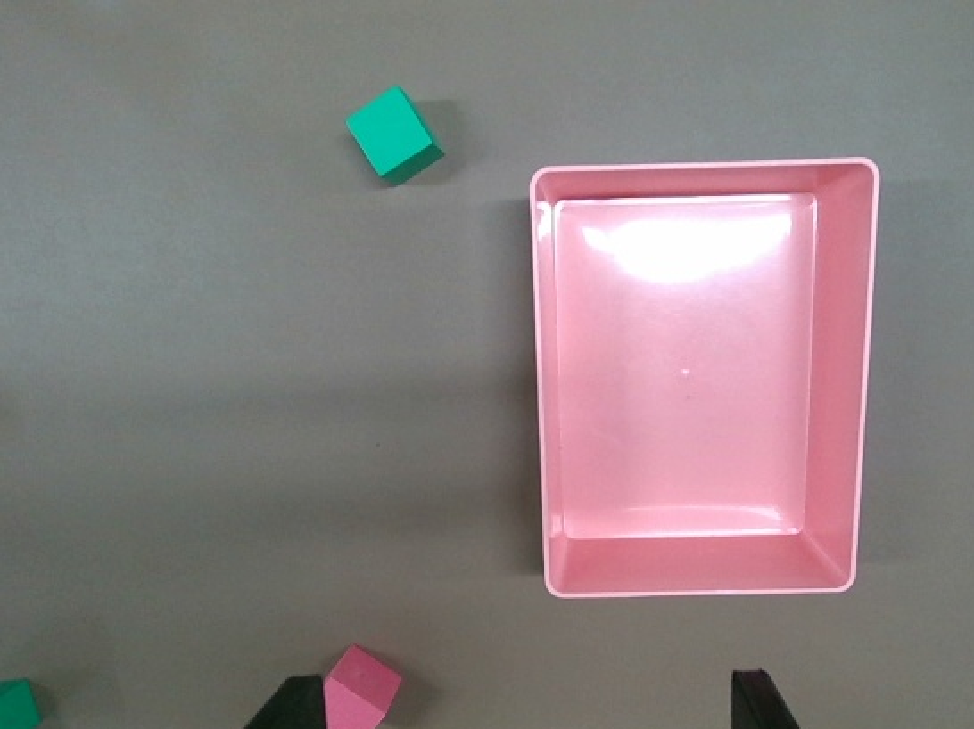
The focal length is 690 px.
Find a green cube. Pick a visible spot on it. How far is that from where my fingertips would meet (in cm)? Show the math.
Where the fingertips would meet: pixel (529, 681), depth ≈ 16.4 cm
Green cube: pixel (389, 132), depth ≈ 51.5 cm
Ahead = object depth − fingertip depth = 51.5 − 16.4 = 35.1 cm
Right of the fingertips ≈ -12.8 cm
Down from the fingertips ≈ -28.3 cm
Total distance = √(ahead² + right² + down²) = √(35.1² + (-12.8)² + (-28.3)²) = 46.9 cm
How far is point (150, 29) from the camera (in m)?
0.55
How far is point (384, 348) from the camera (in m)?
0.60
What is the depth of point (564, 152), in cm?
56.5
